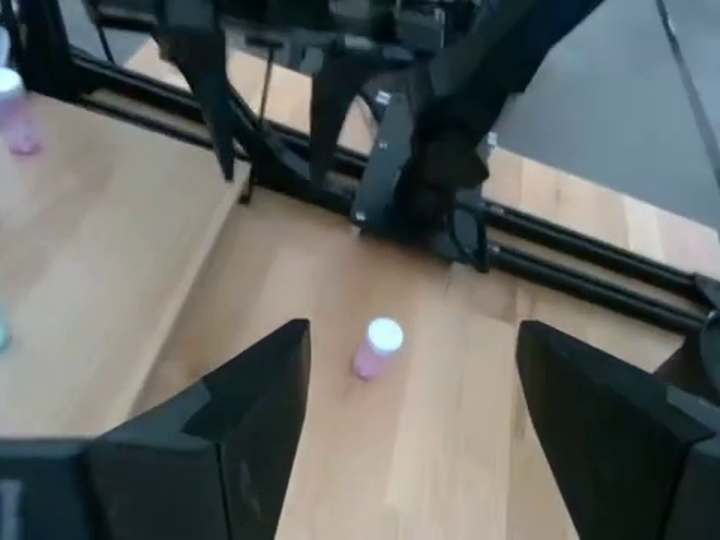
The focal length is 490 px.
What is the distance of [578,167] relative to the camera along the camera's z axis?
7.245 feet

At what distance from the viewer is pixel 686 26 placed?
3669 millimetres

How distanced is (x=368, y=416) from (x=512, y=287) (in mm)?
211

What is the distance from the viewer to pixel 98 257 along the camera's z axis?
350 millimetres

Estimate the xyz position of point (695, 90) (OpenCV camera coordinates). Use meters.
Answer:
(2.167, -1.159, 3.009)

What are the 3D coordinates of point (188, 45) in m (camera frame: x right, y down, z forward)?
(-0.083, -0.108, 0.233)

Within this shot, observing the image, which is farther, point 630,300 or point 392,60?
point 630,300

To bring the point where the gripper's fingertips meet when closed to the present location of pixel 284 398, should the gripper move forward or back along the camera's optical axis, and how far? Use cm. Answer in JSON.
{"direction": "back", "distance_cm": 2.5}

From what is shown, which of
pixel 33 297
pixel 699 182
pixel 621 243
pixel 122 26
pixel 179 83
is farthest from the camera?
pixel 699 182

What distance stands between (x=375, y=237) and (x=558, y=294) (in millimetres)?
204

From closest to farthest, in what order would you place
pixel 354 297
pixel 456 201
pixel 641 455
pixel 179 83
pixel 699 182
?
pixel 641 455, pixel 354 297, pixel 456 201, pixel 179 83, pixel 699 182

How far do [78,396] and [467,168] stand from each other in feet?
1.070

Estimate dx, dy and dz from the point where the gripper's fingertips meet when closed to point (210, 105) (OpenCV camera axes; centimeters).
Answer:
(-9.0, -10.3, 14.0)

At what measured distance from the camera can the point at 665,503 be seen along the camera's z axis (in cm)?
5.9

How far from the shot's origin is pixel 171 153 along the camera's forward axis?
420mm

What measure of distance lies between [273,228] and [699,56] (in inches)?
163.82

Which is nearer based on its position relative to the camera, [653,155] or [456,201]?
[456,201]

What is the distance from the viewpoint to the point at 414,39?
265mm

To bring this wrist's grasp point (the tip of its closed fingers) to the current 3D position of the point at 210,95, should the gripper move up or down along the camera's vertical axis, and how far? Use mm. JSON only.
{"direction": "up", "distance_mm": 108}

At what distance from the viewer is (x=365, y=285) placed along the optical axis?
0.448 meters

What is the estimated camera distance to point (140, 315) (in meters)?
0.335

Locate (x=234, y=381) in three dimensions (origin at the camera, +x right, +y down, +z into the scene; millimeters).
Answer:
(-20, 18, 77)

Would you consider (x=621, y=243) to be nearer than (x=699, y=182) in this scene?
Yes

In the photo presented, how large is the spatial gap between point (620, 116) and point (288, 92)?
2.597 meters

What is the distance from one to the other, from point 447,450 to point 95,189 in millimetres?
346

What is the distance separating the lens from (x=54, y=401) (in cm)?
29.2

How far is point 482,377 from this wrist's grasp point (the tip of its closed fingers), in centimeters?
33.9
